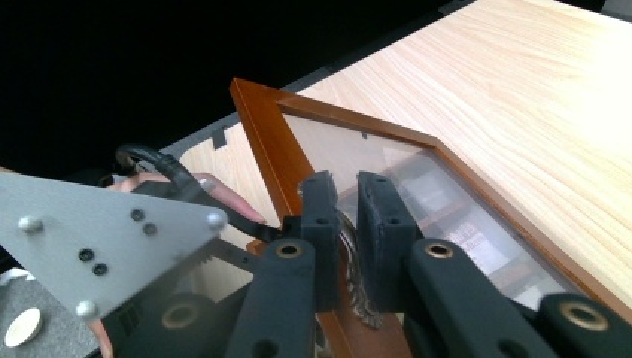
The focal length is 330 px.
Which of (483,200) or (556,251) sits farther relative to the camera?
(483,200)

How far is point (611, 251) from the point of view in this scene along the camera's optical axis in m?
0.25

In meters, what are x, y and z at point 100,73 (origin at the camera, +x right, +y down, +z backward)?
(-0.407, -0.198, -0.609)

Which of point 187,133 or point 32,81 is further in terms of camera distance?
point 187,133

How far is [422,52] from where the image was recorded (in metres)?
0.49

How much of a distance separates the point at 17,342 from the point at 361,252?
1.93 meters

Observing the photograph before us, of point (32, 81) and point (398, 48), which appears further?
point (32, 81)

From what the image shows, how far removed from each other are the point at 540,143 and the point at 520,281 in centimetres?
17.8

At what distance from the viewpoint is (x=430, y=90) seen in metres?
0.43

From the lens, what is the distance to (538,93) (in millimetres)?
368

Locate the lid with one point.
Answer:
(416, 172)

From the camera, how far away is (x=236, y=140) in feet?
1.67

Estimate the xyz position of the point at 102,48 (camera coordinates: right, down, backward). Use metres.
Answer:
(-0.389, -0.237, -0.586)

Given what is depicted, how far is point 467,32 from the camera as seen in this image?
1.593 feet

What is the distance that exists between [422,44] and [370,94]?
13.0 centimetres

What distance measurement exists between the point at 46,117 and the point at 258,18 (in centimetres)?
45.4

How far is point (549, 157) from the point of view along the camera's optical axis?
314 mm

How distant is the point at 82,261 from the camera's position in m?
0.11
